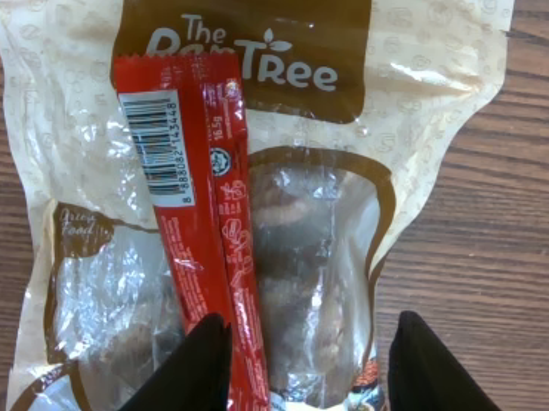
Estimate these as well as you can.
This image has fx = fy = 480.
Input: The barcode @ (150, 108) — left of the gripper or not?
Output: Yes.
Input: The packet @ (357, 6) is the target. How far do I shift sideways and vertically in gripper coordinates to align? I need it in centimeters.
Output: 1.6 right and 5.3 up
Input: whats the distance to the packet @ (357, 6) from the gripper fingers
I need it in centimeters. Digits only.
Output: 9.5
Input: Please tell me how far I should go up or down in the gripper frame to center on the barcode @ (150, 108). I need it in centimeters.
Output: 3.0 up
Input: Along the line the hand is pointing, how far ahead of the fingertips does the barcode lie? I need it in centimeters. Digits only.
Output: 5.2
